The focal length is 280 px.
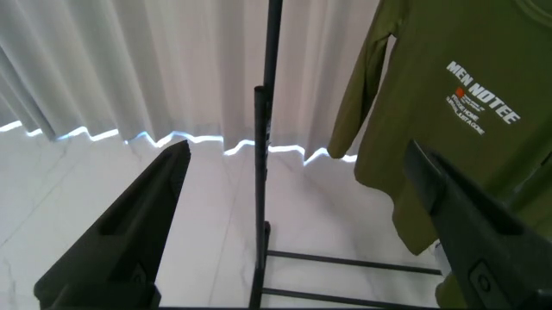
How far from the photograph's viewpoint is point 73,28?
3.556ft

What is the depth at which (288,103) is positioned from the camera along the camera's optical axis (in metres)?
1.34

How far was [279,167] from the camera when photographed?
1.42 m

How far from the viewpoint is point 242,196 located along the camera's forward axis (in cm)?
127.6

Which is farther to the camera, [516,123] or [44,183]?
[44,183]

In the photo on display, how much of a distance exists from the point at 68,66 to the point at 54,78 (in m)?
0.12

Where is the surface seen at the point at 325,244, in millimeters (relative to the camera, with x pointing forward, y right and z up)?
(1116, 208, -352)

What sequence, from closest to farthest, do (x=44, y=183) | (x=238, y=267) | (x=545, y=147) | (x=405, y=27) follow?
(x=545, y=147)
(x=405, y=27)
(x=238, y=267)
(x=44, y=183)

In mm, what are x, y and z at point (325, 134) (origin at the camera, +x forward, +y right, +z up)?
(1427, 266, 109)

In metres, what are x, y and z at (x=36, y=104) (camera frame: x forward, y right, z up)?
(1.329, -1.136, 0.248)

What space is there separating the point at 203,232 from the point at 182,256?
0.395ft

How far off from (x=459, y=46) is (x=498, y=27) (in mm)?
57

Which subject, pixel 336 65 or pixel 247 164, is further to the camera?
pixel 247 164

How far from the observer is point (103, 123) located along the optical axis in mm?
1416

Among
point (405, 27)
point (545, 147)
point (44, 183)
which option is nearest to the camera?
point (545, 147)

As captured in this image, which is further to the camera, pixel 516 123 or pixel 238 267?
pixel 238 267

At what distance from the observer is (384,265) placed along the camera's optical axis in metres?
1.05

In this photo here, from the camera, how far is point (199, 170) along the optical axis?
4.490 ft

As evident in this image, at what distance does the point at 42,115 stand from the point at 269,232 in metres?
1.25

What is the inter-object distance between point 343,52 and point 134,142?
1126mm

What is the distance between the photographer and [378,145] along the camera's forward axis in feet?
2.12

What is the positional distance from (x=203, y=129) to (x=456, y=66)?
1.23 meters

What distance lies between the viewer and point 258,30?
1116 mm
